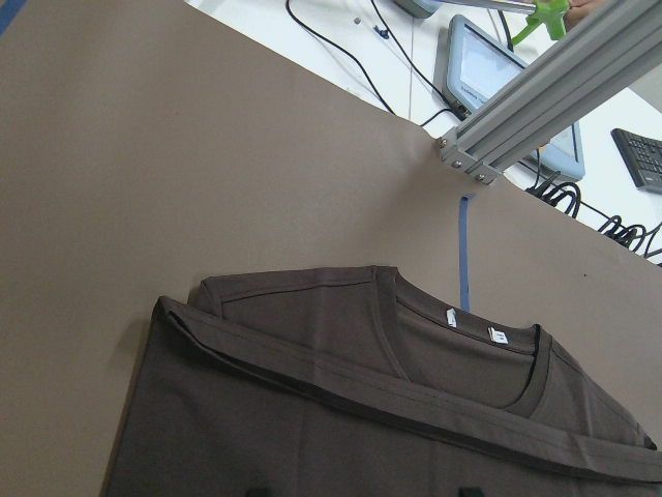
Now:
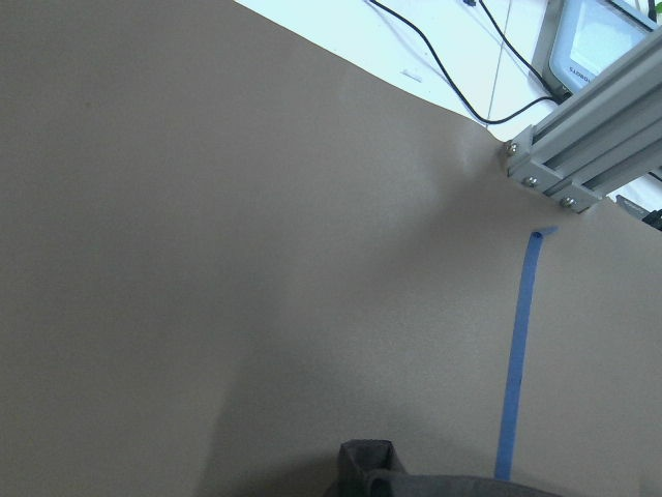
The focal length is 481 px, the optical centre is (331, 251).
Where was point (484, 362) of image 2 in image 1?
[445, 281]
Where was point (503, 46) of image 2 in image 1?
[412, 70]
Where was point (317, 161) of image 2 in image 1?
[323, 150]
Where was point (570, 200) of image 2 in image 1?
[482, 176]
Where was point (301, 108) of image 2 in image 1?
[306, 114]
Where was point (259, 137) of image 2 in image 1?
[284, 134]
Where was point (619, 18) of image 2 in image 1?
[488, 49]
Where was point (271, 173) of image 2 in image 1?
[296, 159]
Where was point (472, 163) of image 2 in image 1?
[418, 151]
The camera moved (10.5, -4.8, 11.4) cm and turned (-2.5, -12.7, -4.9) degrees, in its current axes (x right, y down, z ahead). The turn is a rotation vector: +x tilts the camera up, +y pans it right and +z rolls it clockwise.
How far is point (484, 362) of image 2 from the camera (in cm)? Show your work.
In image 1: (445, 281)
Lens distortion: small
Without the rotation = (445, 281) rotated by (2.5, 12.7, 4.9) degrees = (563, 277)
Disparity in y = 277 - 362 = -85 px
Pixels from centre = 277 - 251 = 26 px
Depth = (focal length * move down - pixels from centre * move ahead) / disparity = (481 * (-4.8) - 26 * 11.4) / (-85) = (-2308.8 - 296.4) / (-85) = -2605.2 / (-85) = 30.6 cm
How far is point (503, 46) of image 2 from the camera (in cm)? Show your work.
In image 1: (412, 70)
Lens distortion: small
Without the rotation = (412, 70) rotated by (2.5, 12.7, 4.9) degrees = (548, 45)
Disparity in x = 548 - 503 = 45 px
Pixels from centre = 548 - 331 = 217 px
Depth = (focal length * move right - pixels from centre * move ahead) / disparity = (481 * 10.5 - 217 * 11.4) / 45 = (5050.5 - 2473.8) / 45 = 2576.7 / 45 = 57.3 cm
